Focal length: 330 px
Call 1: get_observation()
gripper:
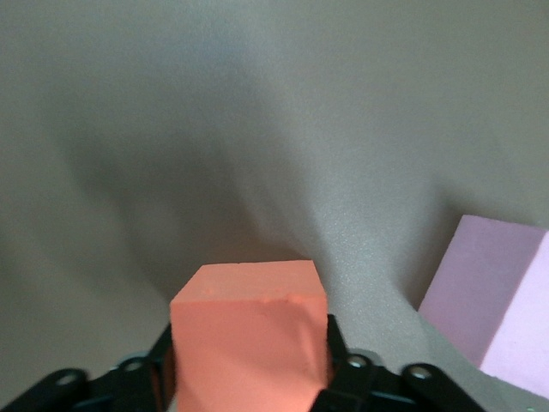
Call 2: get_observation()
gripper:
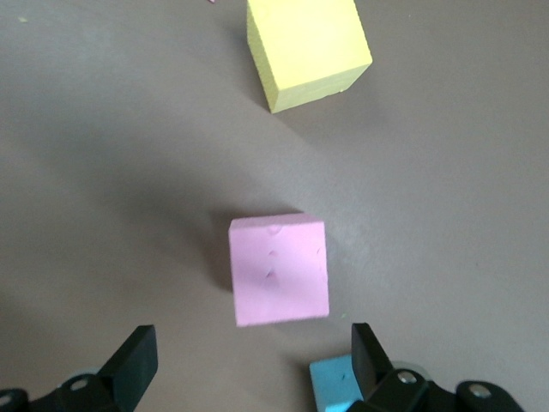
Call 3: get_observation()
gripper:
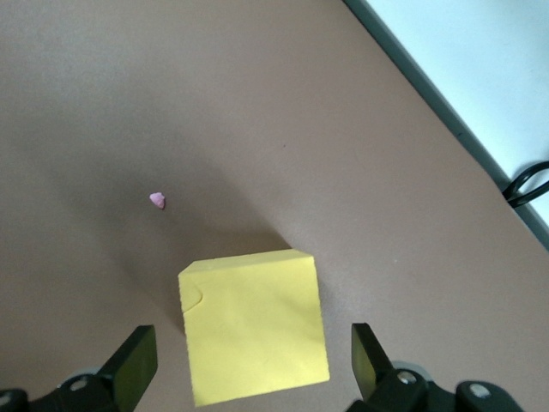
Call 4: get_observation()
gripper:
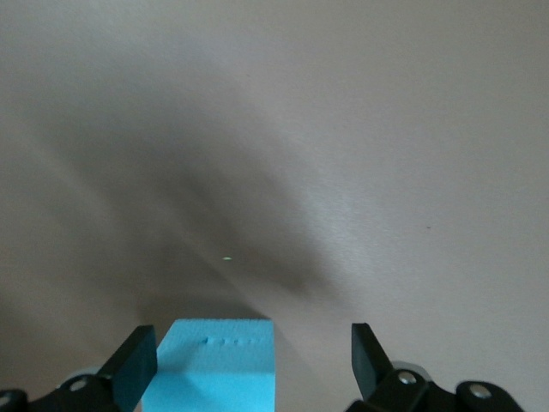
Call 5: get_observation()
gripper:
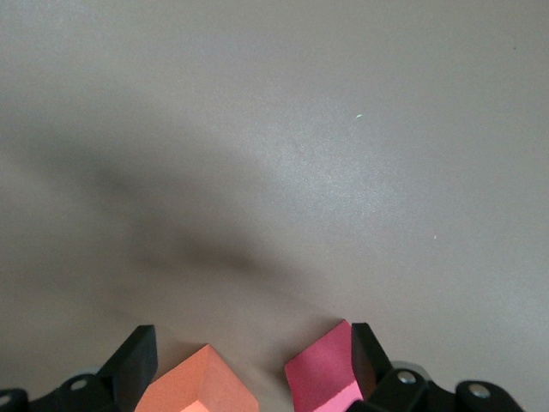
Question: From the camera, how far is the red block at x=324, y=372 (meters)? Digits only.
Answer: 0.21

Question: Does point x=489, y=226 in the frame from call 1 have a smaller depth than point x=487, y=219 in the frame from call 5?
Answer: Yes

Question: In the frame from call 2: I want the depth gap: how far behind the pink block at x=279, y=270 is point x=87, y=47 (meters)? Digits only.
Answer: 0.03

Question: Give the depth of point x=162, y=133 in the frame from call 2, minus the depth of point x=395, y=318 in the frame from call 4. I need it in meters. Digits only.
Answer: 0.05

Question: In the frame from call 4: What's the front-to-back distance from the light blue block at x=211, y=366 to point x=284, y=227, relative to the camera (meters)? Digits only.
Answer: 0.05

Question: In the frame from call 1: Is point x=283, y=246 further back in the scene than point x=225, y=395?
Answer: Yes

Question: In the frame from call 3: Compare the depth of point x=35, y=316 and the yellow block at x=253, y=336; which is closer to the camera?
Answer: yellow block at x=253, y=336

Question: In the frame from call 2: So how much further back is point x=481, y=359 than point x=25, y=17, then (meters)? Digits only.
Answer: 0.04

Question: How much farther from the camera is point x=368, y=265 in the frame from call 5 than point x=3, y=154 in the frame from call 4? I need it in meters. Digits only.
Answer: 0.06

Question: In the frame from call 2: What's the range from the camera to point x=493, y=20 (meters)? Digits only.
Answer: 0.27

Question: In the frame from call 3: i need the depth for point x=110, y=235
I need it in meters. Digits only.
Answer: 0.20

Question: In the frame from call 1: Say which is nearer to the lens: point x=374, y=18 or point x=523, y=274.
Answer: point x=523, y=274

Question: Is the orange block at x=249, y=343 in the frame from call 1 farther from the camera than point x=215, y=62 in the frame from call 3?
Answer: No

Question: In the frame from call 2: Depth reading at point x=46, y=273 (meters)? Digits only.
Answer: 0.25

